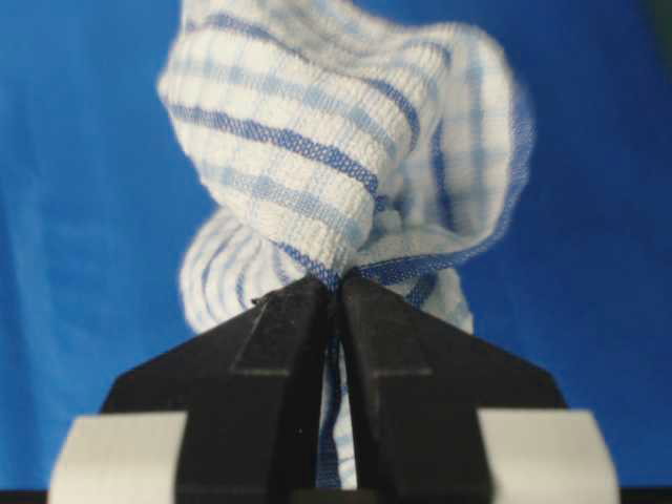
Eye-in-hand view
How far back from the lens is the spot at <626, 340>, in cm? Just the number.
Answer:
39
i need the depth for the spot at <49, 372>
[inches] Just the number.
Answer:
15
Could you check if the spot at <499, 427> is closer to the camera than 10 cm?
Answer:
Yes
